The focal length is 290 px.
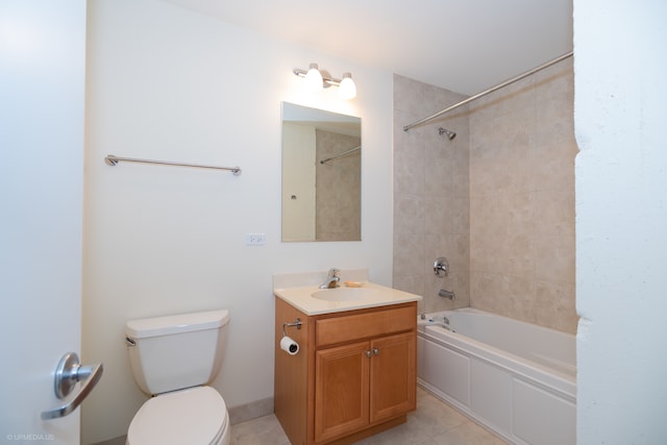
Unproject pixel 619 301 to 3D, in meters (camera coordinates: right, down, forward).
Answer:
(0.50, 0.14, 0.51)

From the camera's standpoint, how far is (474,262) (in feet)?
9.49

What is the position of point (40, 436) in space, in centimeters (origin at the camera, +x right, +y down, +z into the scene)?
(-48, 35, 48)

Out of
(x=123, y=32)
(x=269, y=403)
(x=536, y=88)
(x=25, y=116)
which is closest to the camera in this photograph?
(x=25, y=116)

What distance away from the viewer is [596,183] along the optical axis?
52 centimetres

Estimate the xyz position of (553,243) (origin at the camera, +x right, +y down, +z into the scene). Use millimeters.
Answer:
(1735, 164, 2295)

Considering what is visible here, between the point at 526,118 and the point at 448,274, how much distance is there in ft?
4.99

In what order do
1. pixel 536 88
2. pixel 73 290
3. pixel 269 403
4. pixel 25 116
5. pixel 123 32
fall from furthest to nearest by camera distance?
pixel 536 88 → pixel 269 403 → pixel 123 32 → pixel 73 290 → pixel 25 116

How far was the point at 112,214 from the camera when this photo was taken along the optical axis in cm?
158

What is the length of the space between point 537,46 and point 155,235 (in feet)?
9.40

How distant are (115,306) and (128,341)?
24 centimetres

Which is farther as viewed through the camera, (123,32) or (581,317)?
(123,32)

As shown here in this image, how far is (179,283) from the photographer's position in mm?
1730

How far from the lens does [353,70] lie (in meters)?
2.32

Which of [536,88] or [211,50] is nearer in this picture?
[211,50]

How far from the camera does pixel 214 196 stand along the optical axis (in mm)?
1830

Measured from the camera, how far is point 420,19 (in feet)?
6.02

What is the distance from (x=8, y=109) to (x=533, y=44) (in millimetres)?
2751

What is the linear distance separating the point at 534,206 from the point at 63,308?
2.90m

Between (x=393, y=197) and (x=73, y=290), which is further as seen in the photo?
(x=393, y=197)

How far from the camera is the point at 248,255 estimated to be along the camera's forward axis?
6.33 feet

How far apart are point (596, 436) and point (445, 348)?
1.76 m

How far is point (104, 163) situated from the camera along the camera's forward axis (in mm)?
1573
